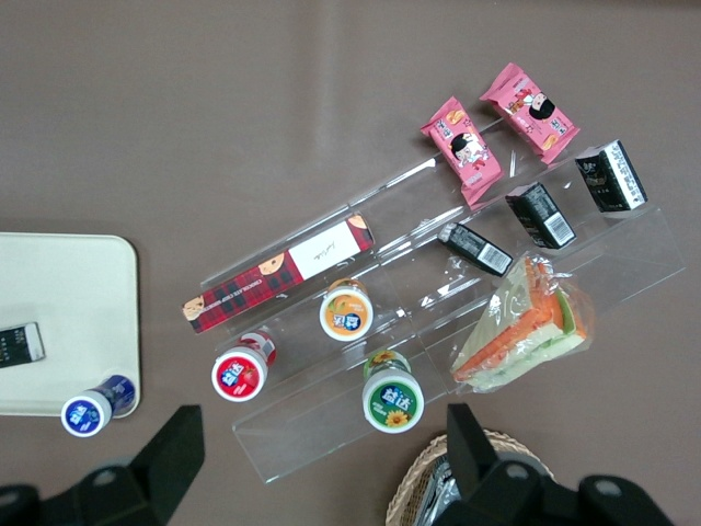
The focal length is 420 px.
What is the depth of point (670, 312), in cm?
60.5
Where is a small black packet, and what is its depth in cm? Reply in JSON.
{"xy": [456, 236], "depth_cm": 45.1}
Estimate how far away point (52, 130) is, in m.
0.580
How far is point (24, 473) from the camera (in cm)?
62.6
